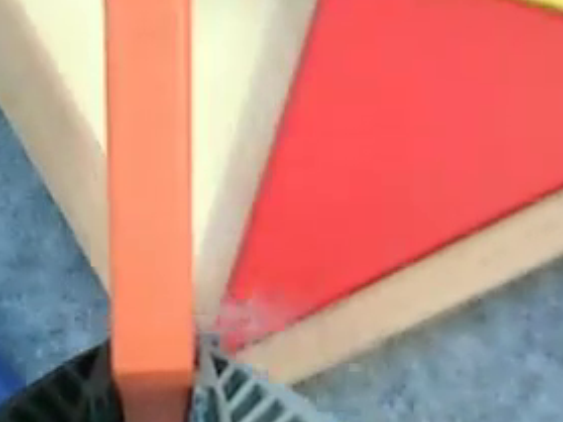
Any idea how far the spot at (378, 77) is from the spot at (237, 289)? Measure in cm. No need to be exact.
Around 4 centimetres.
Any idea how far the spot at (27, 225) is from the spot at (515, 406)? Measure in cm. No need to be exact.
Around 9 centimetres.
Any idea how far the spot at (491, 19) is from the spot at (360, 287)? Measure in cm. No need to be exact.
Around 5 centimetres.
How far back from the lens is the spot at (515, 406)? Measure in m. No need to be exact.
That's 0.16 metres.
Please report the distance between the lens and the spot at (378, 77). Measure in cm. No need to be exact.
That's 14 centimetres.
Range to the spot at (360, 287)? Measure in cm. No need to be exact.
Estimated at 15 centimetres.
